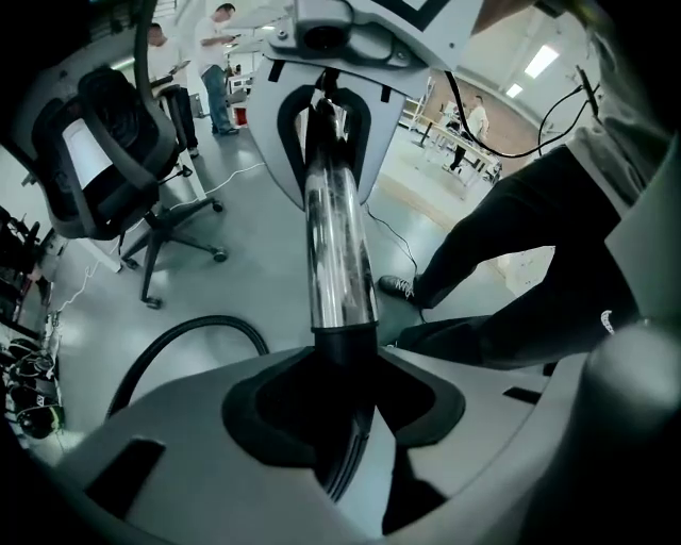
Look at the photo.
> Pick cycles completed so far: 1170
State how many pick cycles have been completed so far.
1170 pick cycles
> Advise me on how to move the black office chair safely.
Hold it by the backrest and roll it slowly on its casters, keeping clear of the cables on the floor.
> How far away from the viewer does the point located at (343, 352) sit?
8.4 centimetres
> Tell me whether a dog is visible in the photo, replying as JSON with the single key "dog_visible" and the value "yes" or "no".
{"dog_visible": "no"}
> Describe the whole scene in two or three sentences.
A wide fisheye view shows an indoor workspace with a smooth floor, bright ceiling lights and several people standing in the room. A shiny metal tube joined to pale machine parts fills the middle of the view. A black office chair is on the left, and a person in dark trousers is close by on the right.
